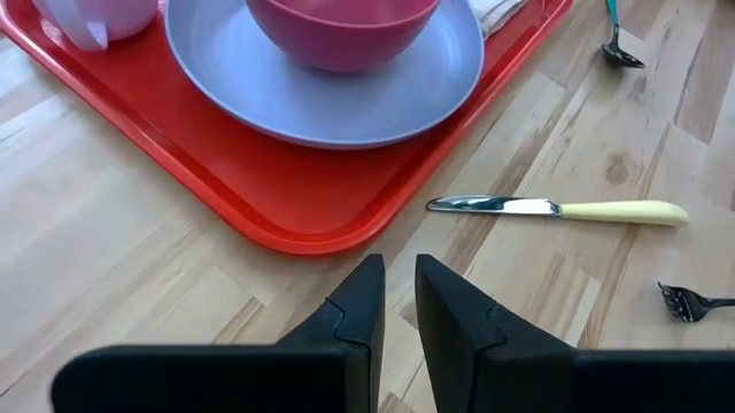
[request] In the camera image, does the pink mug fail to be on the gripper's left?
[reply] No.
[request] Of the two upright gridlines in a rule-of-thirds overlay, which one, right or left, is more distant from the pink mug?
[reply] Right.
